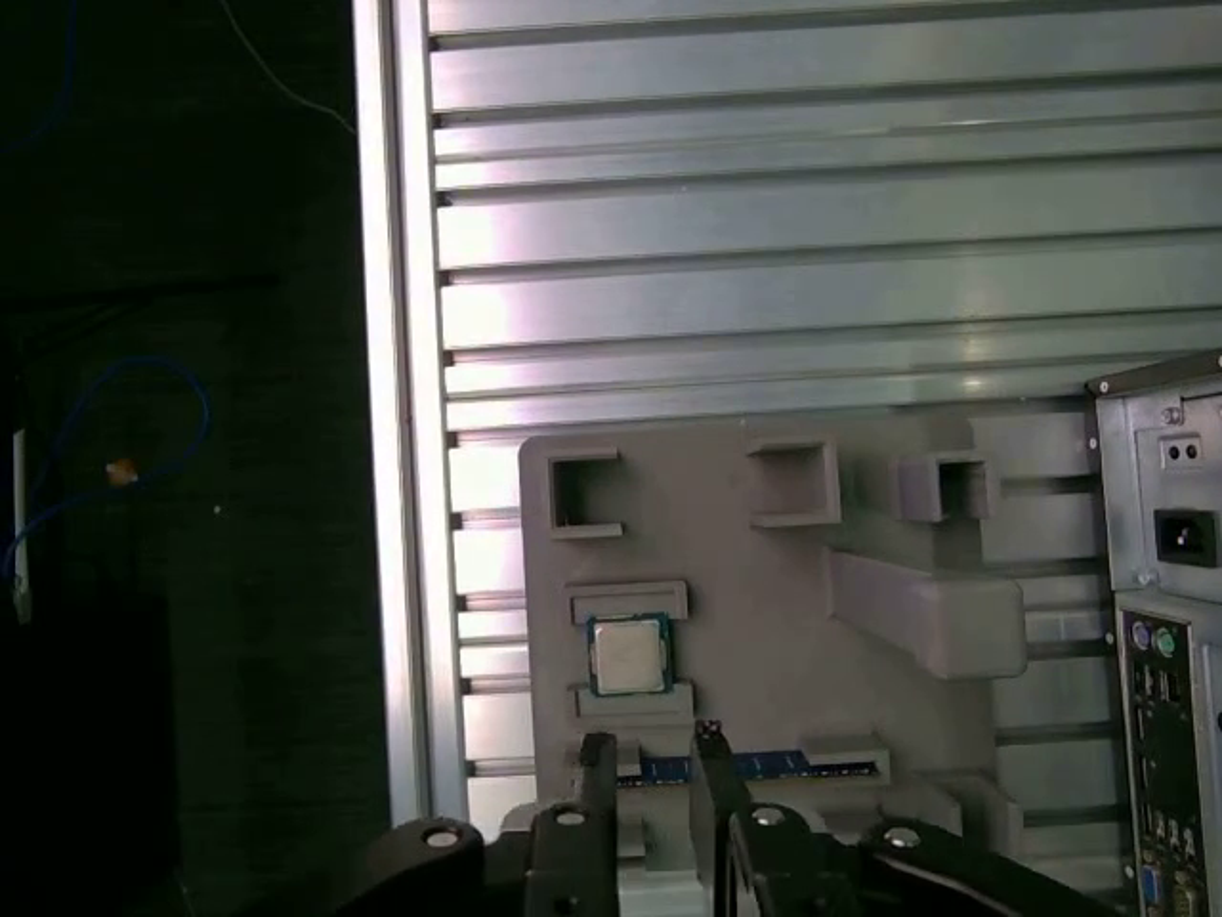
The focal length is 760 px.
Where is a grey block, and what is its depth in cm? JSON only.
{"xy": [961, 625], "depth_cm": 21.9}
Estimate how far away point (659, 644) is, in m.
0.345
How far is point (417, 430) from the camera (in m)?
0.371
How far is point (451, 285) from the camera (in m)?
0.375
